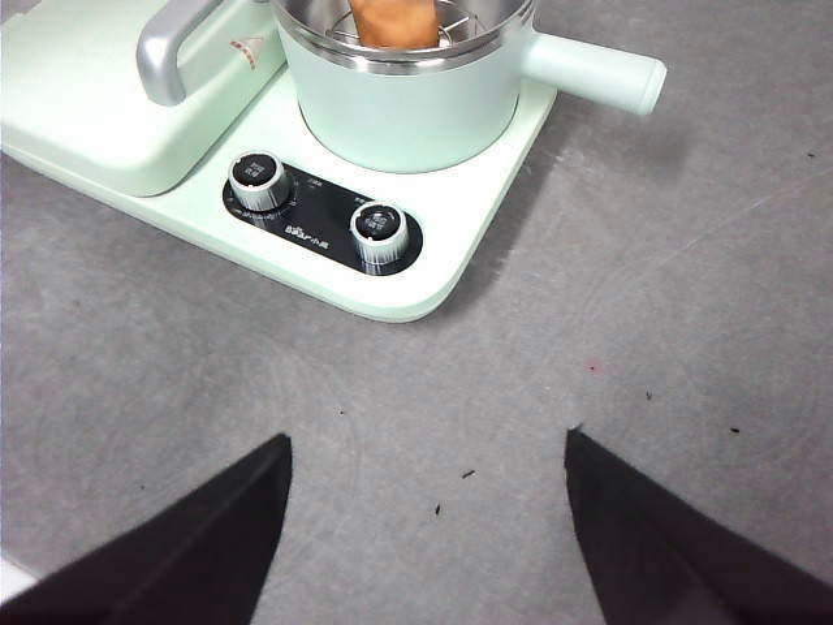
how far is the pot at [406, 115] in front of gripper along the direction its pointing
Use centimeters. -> The pot at [406, 115] is 25.1 cm ahead.
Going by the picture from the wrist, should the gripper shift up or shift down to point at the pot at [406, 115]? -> Nudge it up.
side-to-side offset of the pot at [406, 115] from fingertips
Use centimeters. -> Looks like 1.2 cm left.
